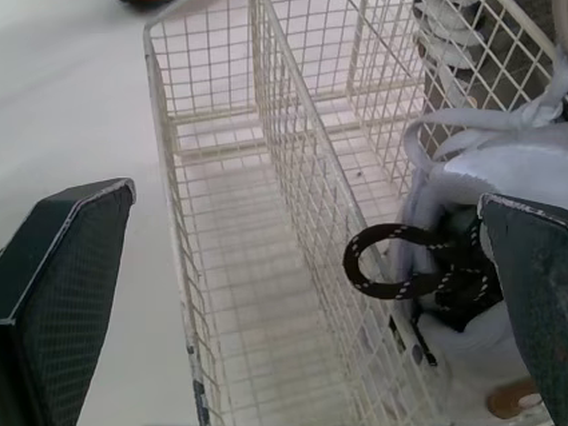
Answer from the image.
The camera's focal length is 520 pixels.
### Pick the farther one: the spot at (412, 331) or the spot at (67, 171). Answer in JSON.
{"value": "spot at (67, 171)"}

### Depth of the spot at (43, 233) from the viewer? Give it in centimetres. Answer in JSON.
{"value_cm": 7.0}

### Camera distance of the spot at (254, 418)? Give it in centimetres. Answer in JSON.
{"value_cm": 26.1}

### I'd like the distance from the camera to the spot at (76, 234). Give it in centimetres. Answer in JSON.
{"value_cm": 7.3}

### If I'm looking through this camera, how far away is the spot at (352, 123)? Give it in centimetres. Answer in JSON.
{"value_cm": 37.1}

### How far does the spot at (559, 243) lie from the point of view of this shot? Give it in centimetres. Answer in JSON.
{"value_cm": 7.8}

